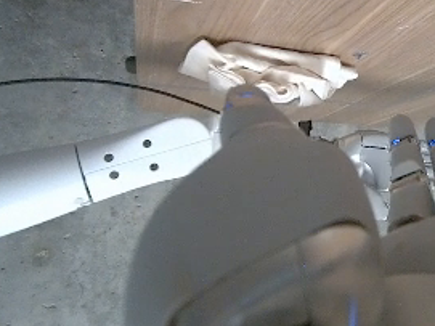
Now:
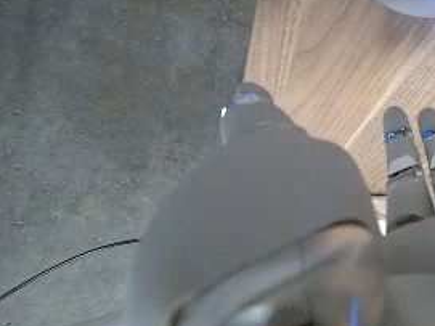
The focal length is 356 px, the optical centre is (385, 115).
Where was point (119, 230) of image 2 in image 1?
[22, 73]
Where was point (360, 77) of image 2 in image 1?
out of view
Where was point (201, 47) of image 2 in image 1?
out of view
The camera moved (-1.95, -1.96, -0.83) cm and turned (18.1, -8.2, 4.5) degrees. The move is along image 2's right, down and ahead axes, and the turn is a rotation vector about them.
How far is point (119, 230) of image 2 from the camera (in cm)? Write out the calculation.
Same point in image 1: (22, 73)
Lens distortion: small, but non-square pixels can throw off triangulation
Depth ≈ 79.3 cm
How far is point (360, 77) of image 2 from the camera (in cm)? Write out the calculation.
Same point in image 1: out of view, so can't triangulate
Depth ≈ 27.5 cm
